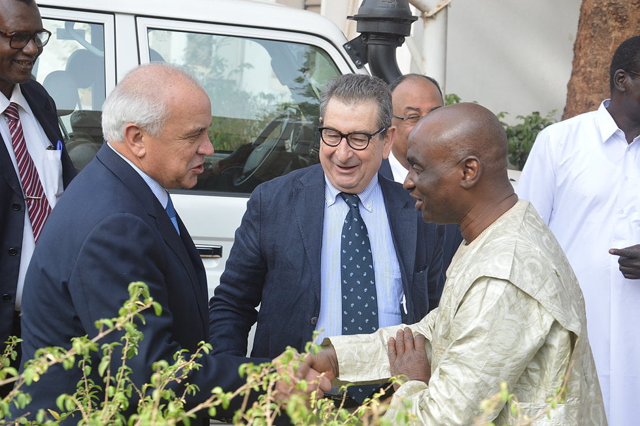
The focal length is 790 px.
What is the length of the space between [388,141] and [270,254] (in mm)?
703

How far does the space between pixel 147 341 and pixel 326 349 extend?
73 centimetres

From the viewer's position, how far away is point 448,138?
235 cm

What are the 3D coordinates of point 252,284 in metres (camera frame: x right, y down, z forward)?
(-0.28, 0.29, 3.22)

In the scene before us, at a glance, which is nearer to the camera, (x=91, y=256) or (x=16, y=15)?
(x=91, y=256)

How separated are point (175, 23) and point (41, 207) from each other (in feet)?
4.95

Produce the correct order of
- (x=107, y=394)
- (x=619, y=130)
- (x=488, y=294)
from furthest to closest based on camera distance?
(x=619, y=130) > (x=488, y=294) > (x=107, y=394)

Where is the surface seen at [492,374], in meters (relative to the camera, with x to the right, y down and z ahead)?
(0.46, 0.43, 2.09)

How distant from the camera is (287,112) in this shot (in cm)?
469

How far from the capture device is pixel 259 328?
127 inches

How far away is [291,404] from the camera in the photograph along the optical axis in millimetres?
1449

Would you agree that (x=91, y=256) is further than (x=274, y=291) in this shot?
No

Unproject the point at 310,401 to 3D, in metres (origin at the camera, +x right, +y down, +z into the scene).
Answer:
(-0.02, 0.46, 1.92)

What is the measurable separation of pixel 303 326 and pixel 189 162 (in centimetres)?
84

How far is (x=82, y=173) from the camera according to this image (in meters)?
2.55

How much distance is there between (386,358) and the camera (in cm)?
272

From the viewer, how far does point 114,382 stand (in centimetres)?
238

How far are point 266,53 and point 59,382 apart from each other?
2.72 metres

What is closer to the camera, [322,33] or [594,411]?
[594,411]

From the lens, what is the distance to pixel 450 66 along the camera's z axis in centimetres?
994

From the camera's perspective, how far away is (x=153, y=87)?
8.40 feet

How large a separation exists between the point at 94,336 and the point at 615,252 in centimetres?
255

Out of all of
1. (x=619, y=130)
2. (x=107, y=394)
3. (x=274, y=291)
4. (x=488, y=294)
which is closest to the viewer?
(x=107, y=394)
